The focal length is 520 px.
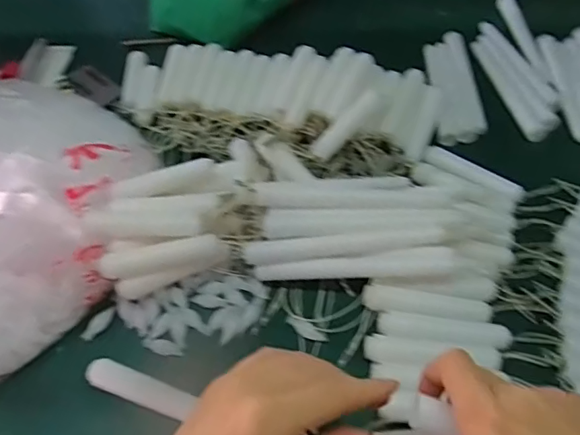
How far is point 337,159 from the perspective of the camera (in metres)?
0.466

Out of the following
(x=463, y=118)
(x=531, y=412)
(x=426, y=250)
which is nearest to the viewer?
(x=531, y=412)

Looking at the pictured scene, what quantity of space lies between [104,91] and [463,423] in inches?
19.85

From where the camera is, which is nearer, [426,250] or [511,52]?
[426,250]

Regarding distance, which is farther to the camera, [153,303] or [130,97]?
[130,97]

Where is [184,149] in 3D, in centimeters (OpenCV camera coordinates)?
(-10.2, -6.5, 49.7)

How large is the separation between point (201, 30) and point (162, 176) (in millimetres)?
236

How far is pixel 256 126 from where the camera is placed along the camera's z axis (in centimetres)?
50.0

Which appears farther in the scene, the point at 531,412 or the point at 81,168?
the point at 81,168

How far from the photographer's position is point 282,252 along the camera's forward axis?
15.73 inches

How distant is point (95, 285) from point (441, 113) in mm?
343

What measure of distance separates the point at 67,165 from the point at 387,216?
259 mm

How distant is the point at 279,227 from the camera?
1.310 feet

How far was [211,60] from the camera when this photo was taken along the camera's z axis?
55.2cm

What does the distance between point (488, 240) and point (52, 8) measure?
0.870m

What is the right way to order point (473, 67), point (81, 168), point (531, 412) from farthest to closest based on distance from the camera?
1. point (473, 67)
2. point (81, 168)
3. point (531, 412)

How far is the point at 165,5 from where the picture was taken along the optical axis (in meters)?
0.584

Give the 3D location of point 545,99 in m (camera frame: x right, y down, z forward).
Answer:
(0.246, -0.113, 0.497)

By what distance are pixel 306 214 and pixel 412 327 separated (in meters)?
0.115

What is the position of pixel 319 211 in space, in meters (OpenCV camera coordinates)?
(0.023, -0.004, 0.403)

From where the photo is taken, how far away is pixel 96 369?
367mm

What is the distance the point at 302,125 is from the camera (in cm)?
47.9

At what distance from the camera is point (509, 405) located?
0.225m
